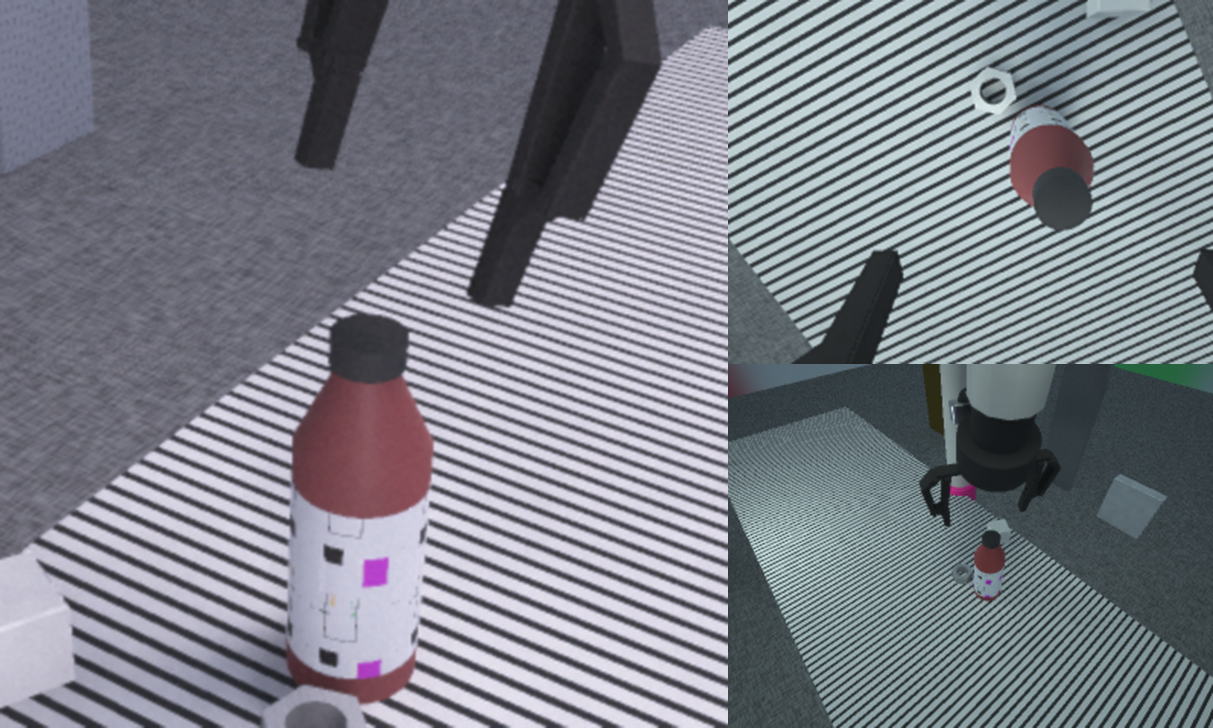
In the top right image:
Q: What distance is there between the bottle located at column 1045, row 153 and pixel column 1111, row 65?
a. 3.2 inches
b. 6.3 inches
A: b.
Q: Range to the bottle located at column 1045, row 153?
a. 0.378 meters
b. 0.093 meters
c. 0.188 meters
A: c.
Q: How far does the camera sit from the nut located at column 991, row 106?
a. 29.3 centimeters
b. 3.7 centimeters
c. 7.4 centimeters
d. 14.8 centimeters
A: a.
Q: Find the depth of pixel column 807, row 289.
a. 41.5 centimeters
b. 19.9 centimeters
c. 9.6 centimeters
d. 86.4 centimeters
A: a.
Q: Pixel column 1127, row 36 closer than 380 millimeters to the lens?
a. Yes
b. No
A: a.
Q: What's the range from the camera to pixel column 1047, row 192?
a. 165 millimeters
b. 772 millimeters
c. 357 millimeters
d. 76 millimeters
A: a.
